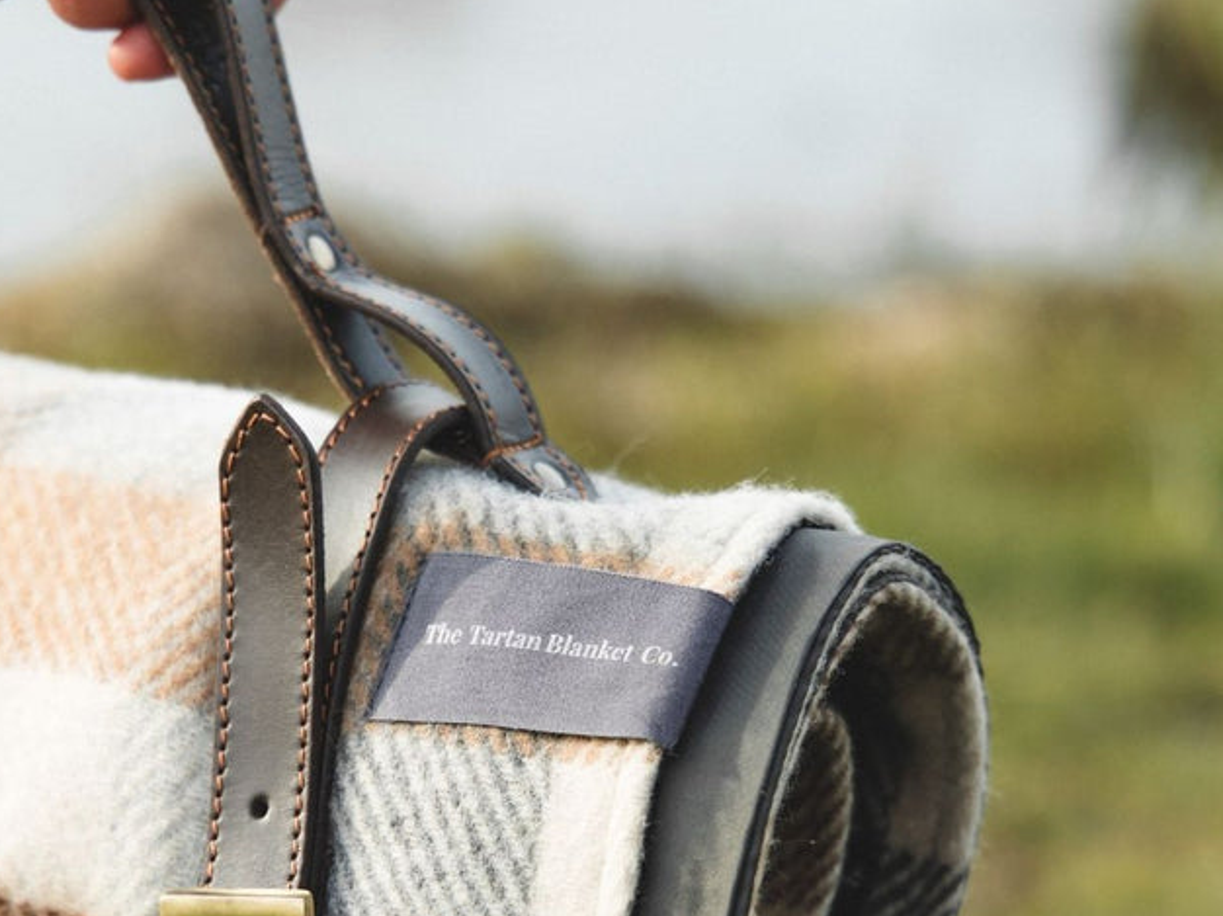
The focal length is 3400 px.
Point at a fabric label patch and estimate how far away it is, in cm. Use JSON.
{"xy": [548, 651], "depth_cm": 63.2}
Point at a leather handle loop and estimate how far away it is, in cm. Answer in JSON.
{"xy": [219, 84], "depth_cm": 71.2}
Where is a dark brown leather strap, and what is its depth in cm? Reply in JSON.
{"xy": [286, 809], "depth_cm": 64.0}
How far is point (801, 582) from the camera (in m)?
0.628
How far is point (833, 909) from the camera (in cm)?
70.4
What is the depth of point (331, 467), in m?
0.668
